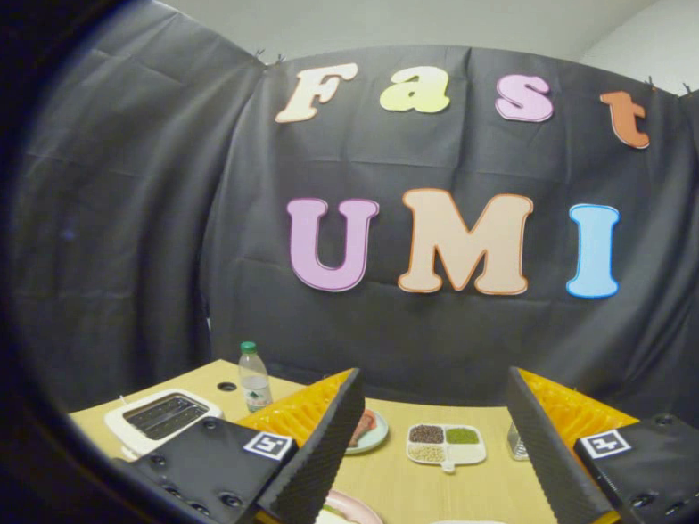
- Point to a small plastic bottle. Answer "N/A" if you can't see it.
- column 253, row 376
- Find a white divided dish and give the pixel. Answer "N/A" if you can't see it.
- column 446, row 443
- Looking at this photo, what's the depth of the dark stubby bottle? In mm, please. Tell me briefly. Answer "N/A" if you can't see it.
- N/A
